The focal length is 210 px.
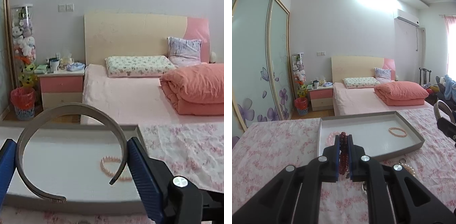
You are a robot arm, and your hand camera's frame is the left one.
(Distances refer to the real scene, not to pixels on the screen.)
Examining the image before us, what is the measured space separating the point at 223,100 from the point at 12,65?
215.9 centimetres

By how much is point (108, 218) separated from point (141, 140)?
17.4 cm

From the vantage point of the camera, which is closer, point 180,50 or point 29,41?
point 29,41

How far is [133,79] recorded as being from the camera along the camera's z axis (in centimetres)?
178.7

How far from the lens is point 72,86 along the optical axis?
2.004 meters

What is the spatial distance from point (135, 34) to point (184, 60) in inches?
23.74

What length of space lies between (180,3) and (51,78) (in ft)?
5.568

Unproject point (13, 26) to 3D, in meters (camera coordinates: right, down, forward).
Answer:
(-1.011, -0.891, 1.845)

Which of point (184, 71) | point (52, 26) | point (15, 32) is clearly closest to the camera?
point (184, 71)

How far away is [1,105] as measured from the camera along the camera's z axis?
1943 mm

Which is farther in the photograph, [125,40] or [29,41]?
[125,40]

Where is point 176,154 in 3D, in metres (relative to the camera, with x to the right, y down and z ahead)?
(0.130, 0.086, 0.396)

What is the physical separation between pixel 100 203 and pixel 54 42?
7.174 feet

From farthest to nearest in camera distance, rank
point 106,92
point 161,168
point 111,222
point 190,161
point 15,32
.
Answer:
point 15,32
point 106,92
point 190,161
point 111,222
point 161,168

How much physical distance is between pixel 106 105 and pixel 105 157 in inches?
38.23

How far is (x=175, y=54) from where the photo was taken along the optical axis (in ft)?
6.919

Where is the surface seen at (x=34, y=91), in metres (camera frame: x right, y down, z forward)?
(-0.795, -0.206, 2.007)

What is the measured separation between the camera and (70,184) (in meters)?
0.314

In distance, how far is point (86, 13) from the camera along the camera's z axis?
79.90 inches

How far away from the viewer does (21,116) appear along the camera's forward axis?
6.465 ft

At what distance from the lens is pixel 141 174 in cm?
9.8

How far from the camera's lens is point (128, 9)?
2.069 meters

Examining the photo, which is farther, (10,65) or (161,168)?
(10,65)
